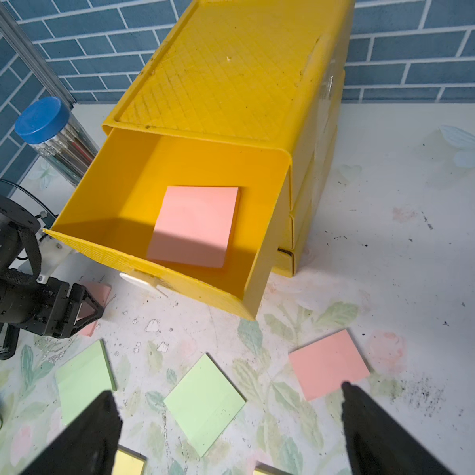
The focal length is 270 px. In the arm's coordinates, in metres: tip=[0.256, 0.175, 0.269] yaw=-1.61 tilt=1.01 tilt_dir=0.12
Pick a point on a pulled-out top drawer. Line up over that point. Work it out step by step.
Pulled-out top drawer: at (127, 192)
Spot straight below the gripper: (282, 408)
Error right in the image ≈ -0.141 m
Error up in the image ≈ 0.193 m
Image right, in the arm's axes = (cos(yaw), sin(yaw)) = (cos(-1.61), sin(-1.61)) = (-0.039, -0.999)
Image up, in the arm's axes = (-sin(yaw), cos(yaw)) = (0.999, -0.039)
Move = error right × image right + error up × image up = -0.141 × (-0.039, -0.999) + 0.193 × (0.999, -0.039) = (0.198, 0.133) m
Goal = tip + move = (0.256, 0.175) + (0.198, 0.133) = (0.454, 0.308) m
Distance to move = √(0.198² + 0.133²) = 0.239 m
Lined up before the move (within 0.02 m)? 0.239 ≥ 0.02, so no
